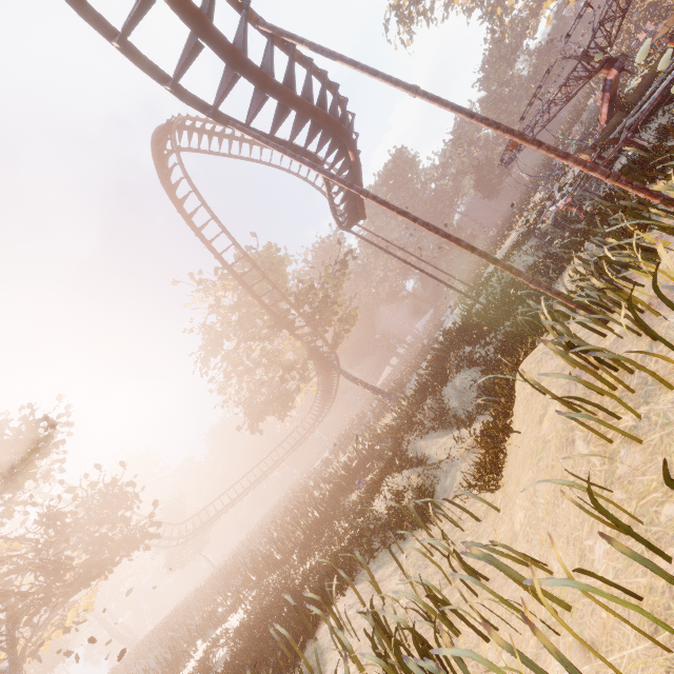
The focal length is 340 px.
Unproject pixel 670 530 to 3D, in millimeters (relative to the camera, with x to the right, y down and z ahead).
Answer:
(2637, 1529, 2666)

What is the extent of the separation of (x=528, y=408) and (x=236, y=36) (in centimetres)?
991

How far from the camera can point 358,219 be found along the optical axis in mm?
19531

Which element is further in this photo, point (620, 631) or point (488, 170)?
point (488, 170)

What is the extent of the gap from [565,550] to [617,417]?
165cm

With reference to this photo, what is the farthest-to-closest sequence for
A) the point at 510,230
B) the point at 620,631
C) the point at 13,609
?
the point at 510,230 > the point at 13,609 > the point at 620,631

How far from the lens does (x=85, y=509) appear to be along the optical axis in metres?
16.2

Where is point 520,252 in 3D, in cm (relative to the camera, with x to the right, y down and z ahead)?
(1066, -492, 1955)

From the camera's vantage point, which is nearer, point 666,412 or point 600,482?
point 666,412

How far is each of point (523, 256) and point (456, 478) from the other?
49.9ft

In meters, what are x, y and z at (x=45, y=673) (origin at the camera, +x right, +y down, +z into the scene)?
(-29.73, 34.35, 34.41)

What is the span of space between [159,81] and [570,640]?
1052 centimetres

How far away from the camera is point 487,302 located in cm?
2134

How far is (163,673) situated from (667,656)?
83.2 ft

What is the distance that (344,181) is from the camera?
7531 mm

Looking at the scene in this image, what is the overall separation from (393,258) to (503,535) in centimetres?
7710

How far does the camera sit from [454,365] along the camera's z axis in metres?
15.2

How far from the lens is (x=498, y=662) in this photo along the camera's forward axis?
13.1ft

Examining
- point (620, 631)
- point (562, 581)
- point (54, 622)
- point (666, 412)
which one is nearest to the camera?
point (562, 581)

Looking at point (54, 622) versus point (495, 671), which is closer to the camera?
point (495, 671)

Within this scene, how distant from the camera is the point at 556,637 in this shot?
3406mm

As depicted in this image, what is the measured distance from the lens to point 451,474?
972 centimetres

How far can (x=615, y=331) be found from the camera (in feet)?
17.7
